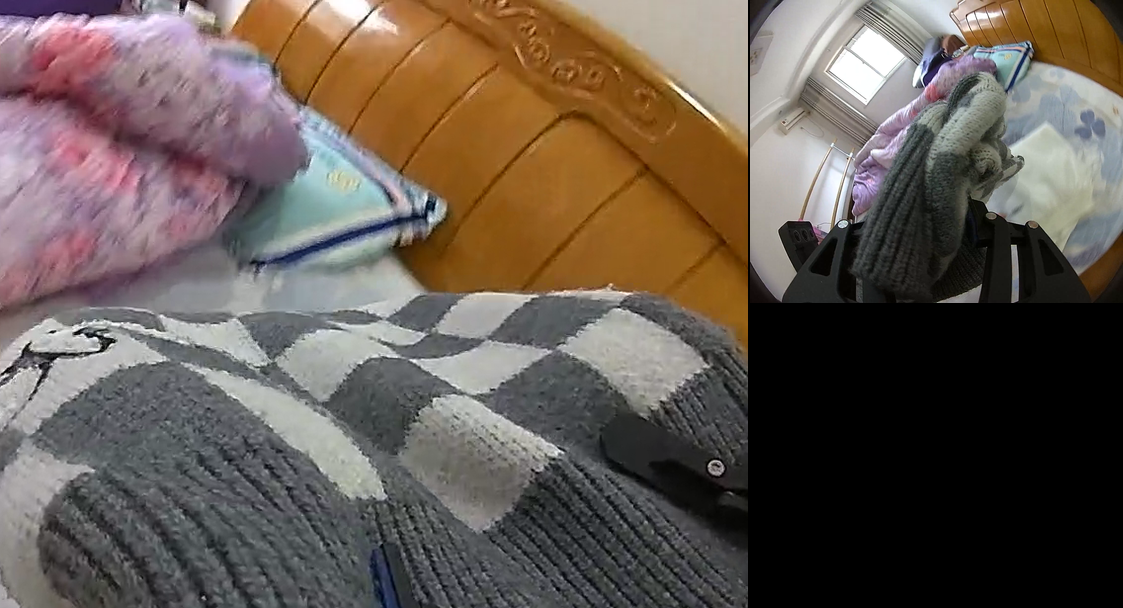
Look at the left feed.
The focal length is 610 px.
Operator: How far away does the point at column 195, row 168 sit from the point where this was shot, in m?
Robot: 0.767 meters
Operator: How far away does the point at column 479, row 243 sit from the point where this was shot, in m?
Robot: 1.069 meters
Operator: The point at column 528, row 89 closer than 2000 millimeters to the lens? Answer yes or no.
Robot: yes
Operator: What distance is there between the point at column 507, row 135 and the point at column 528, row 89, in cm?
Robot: 10.3 centimeters
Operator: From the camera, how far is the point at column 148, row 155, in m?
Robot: 0.714 meters
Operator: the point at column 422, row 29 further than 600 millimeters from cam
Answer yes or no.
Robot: yes
